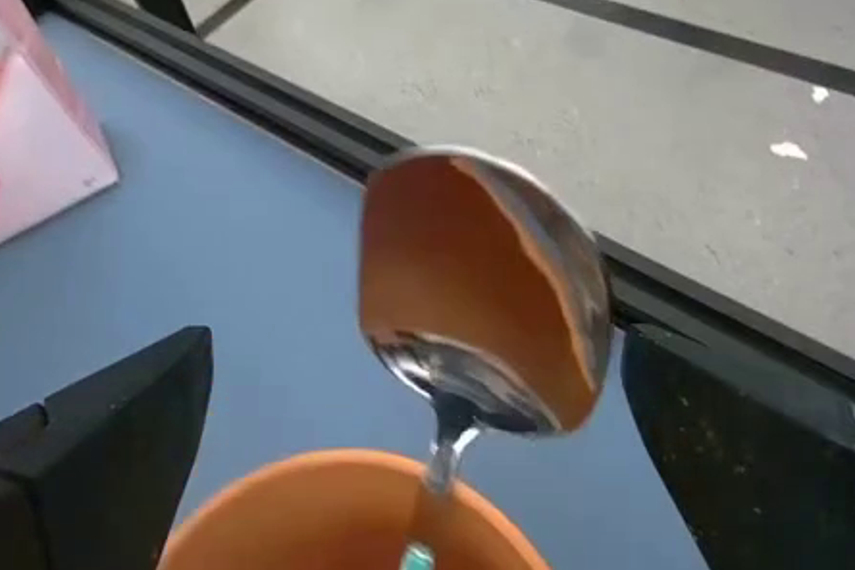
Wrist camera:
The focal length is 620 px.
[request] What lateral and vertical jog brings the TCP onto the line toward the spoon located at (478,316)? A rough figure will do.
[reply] 7 millimeters to the right, 15 millimeters up
